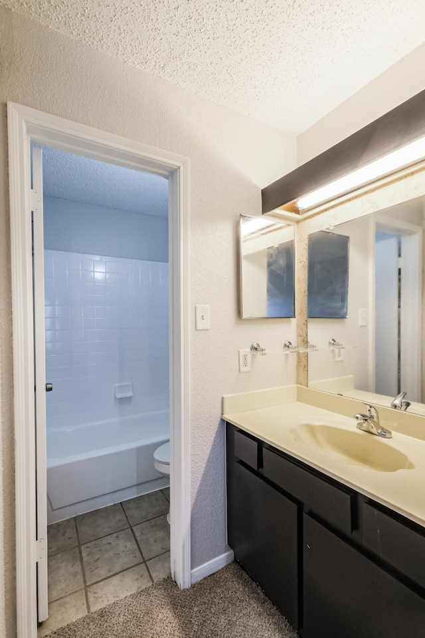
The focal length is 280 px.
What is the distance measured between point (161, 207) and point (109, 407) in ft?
6.70

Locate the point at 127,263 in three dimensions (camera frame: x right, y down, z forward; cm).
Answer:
(-86, -56, 287)

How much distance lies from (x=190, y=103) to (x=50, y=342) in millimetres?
2158

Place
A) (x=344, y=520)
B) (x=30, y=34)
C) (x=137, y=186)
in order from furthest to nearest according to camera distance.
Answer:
(x=137, y=186) → (x=30, y=34) → (x=344, y=520)

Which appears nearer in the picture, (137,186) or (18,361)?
(18,361)

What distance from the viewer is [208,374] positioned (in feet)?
4.78

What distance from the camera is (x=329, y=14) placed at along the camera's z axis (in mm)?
1058

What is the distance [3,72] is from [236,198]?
1.06 metres

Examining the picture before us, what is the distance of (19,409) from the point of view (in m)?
1.07

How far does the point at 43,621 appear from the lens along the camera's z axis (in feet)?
4.05

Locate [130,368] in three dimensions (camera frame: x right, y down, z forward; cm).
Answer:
(-84, 50, 288)

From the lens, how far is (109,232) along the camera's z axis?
109 inches

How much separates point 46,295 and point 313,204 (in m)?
2.30

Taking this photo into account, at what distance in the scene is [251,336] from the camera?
160cm

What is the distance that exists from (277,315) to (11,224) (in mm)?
1335

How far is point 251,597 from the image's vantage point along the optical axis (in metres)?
1.33

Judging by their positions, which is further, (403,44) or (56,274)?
(56,274)

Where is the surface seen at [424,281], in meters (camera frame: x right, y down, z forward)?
(0.89, -0.16, 1.18)

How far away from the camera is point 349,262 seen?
1.54m

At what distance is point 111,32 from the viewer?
112 cm

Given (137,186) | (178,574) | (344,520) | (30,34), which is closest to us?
(344,520)

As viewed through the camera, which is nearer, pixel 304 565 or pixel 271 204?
pixel 304 565

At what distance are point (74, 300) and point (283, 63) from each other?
7.59 ft
